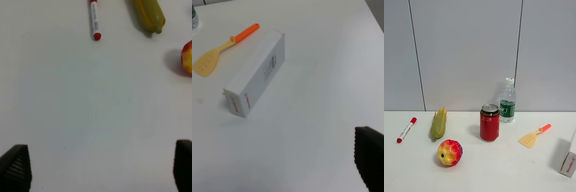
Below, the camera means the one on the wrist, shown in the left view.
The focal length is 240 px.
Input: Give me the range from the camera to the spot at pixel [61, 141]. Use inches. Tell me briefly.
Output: The spot at pixel [61, 141] sits about 15.3 inches away.
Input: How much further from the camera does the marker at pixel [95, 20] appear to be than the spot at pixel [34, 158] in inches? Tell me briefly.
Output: It's 7.1 inches farther away.
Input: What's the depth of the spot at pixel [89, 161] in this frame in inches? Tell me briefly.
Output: I'd say 14.8 inches.
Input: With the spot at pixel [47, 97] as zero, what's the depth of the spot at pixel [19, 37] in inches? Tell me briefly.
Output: By about 2.9 inches.
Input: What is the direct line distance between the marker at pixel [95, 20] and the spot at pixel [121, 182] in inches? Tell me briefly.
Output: I get 13.9 inches.
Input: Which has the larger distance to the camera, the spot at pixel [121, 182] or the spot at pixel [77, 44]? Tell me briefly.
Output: The spot at pixel [77, 44] sits farther back.
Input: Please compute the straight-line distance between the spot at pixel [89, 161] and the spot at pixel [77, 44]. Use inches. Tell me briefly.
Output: That's roughly 9.8 inches.
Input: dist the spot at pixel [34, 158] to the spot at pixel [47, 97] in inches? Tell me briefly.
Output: My estimate is 4.5 inches.
